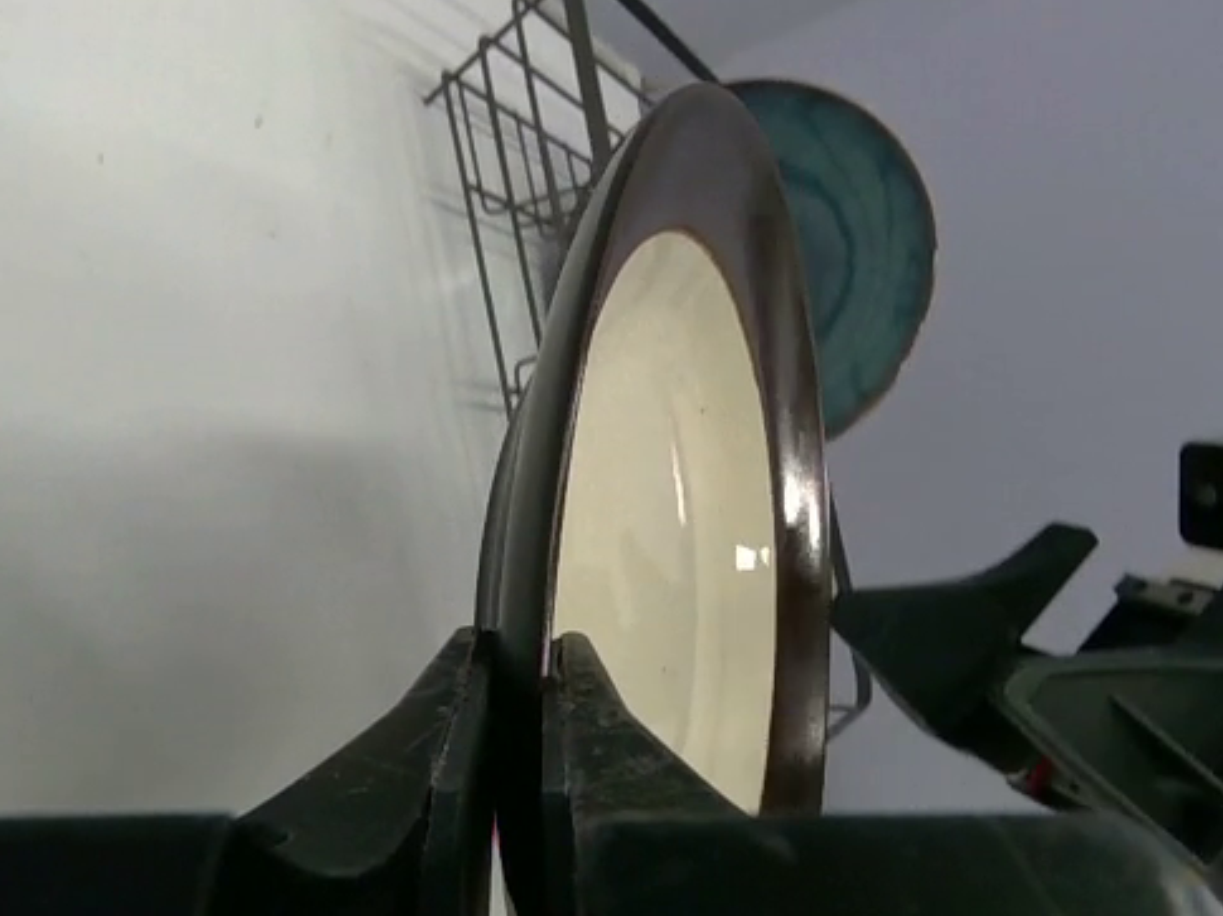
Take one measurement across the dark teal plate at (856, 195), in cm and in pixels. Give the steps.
True size ~ 16.8 cm
Opposite edges: (812, 86), (895, 377)
Size in pixels = sqrt((895 - 812)**2 + (377 - 86)**2) = 303 px
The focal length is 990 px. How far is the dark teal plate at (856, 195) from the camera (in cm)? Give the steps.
Distance from the camera = focal length * true size / size in pixels = 990 * 16.8 / 303 = 54.9 cm
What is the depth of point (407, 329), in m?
0.461
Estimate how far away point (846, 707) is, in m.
0.764
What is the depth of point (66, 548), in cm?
28.8
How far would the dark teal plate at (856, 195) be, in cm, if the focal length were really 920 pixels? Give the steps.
Distance from the camera = focal length * true size / size in pixels = 920 * 16.8 / 303 = 51.0 cm
